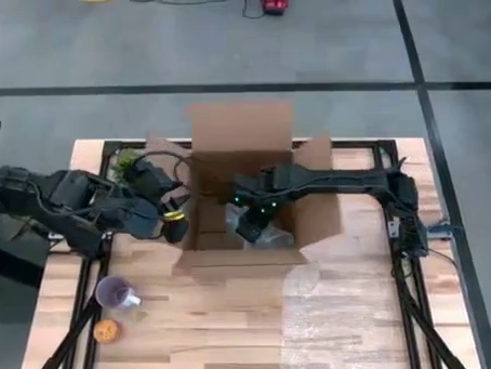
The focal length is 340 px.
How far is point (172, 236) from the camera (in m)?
0.639
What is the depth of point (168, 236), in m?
0.648
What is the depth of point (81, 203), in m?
0.540
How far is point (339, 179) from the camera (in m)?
0.685
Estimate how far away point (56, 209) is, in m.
0.529
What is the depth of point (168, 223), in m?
0.637
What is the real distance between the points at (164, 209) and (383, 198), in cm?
43.1
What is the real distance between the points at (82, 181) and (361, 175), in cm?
50.6
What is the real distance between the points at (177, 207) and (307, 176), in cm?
26.5
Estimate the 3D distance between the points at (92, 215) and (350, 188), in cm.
47.5
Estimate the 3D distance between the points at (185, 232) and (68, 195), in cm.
20.9
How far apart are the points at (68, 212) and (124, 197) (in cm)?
10.1
